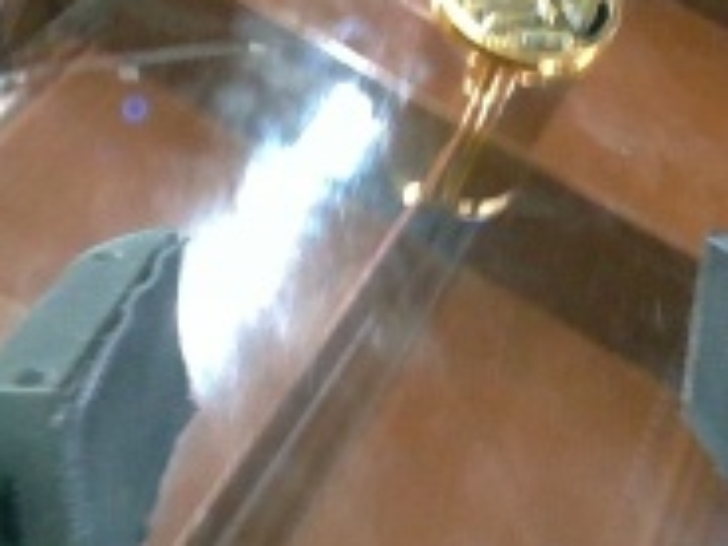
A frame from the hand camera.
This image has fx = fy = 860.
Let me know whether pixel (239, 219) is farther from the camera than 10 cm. Yes.
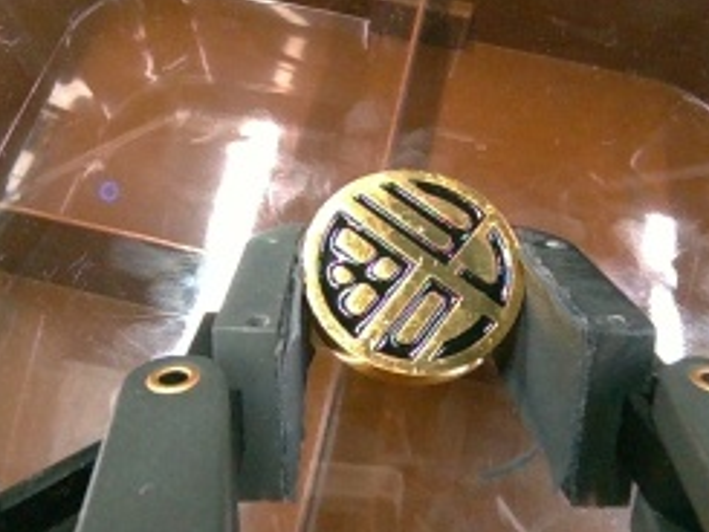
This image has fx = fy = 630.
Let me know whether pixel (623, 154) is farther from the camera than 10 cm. Yes.
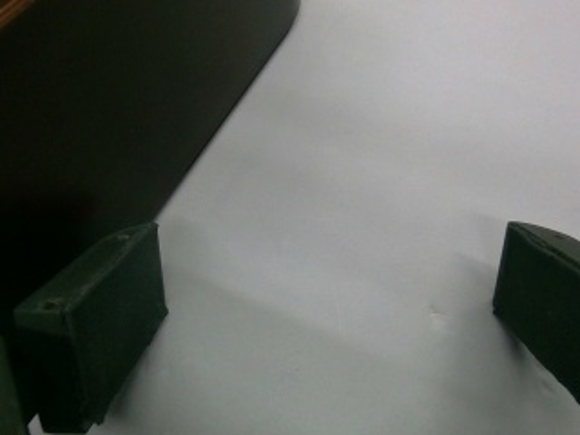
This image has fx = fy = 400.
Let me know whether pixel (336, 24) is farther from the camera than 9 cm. Yes.
